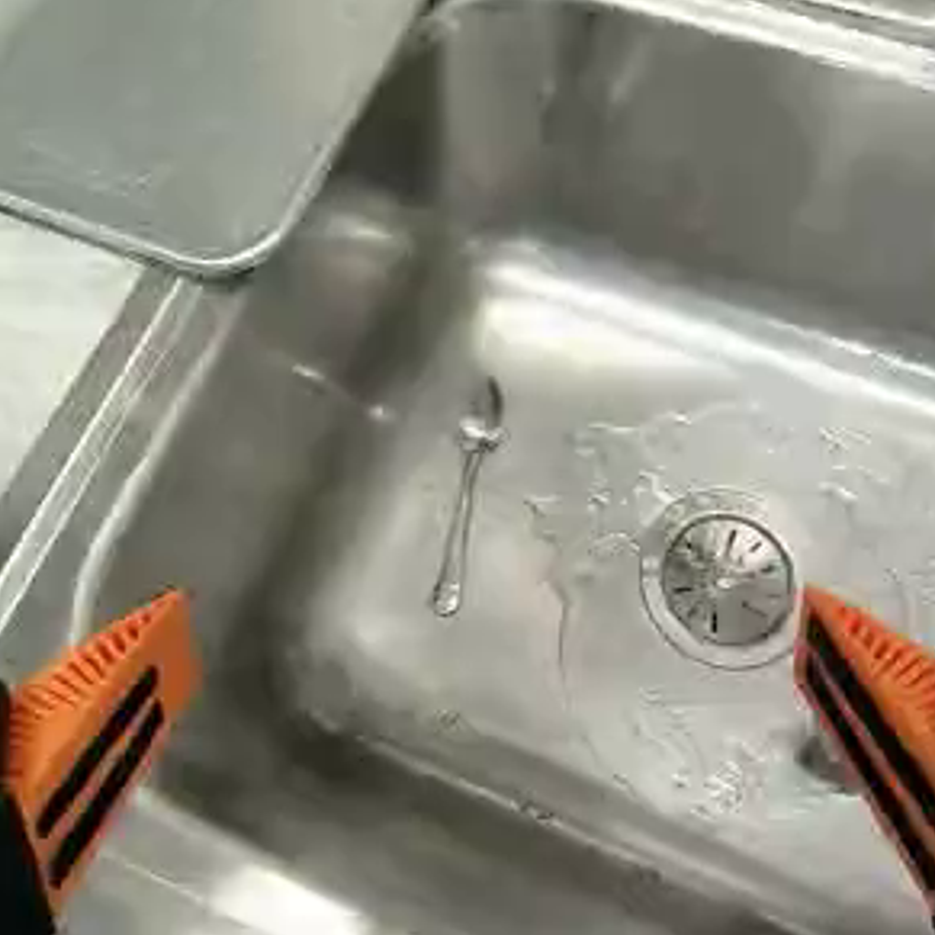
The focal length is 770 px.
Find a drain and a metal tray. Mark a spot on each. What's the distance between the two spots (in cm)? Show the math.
Drain: at (721, 576), depth ≈ 50.4 cm
Metal tray: at (149, 40), depth ≈ 38.1 cm
Gap across the image ≈ 43.3 cm
Depth gap = 50.4 - 38.1 = 12.3 cm
Total distance = sqrt(gap across the image^2 + depth gap^2) = sqrt(43.3^2 + 12.3^2) = 45.0 cm
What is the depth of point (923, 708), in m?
0.133
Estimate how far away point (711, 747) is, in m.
0.469
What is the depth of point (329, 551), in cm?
48.3
